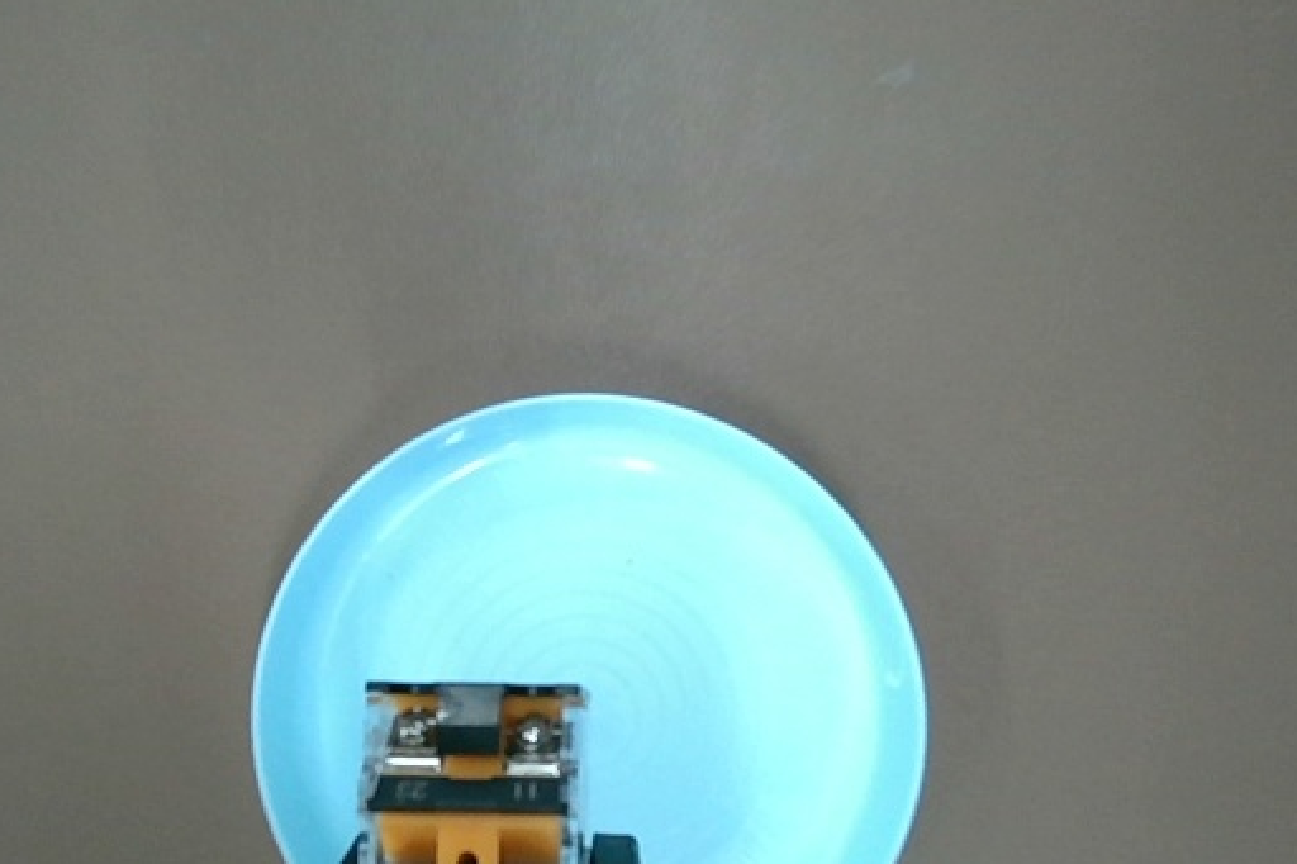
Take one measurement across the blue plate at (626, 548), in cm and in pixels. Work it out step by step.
Physical size ≈ 18.1 cm
Edge pixels: (274, 604), (923, 743)
Apparent size = √((923 - 274)² + (743 - 604)²) = 664 px
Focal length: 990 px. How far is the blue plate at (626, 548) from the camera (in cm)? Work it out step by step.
Depth = focal length × physical size / apparent size = 990 × 18.1 / 664 = 27.0 cm
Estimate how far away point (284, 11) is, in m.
0.27
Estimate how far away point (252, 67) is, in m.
0.27
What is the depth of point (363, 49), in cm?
27.2
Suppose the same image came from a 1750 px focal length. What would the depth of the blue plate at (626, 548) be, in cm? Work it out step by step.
Depth = focal length × physical size / apparent size = 1750 × 18.1 / 664 = 47.7 cm
